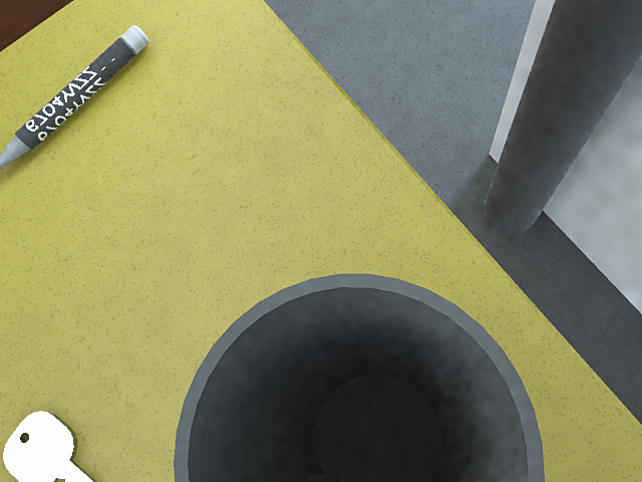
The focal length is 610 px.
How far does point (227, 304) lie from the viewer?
247 mm

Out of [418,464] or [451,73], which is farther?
[451,73]

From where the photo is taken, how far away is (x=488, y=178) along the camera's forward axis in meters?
1.056

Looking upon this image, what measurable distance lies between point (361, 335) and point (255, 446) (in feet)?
0.136

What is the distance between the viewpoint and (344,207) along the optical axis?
25.1 cm

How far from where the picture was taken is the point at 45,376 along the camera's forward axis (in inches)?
9.79

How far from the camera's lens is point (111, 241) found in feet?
0.858

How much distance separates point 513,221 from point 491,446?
0.862 metres

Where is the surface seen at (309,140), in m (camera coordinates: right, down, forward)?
(-0.005, -0.043, 0.262)

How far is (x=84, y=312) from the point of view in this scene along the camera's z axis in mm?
254

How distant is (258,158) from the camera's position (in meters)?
0.263

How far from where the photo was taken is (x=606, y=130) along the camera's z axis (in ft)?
2.364

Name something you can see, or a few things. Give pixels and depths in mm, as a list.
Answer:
- key (43,451): 237 mm
- pen (74,94): 274 mm
- cup (357,392): 226 mm

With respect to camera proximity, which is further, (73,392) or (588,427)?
(73,392)

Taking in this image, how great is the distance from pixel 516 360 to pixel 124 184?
0.584 feet

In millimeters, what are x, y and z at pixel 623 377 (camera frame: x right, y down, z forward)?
(465, 209, 939)

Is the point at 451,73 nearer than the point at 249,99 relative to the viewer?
No

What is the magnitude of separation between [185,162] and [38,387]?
111mm
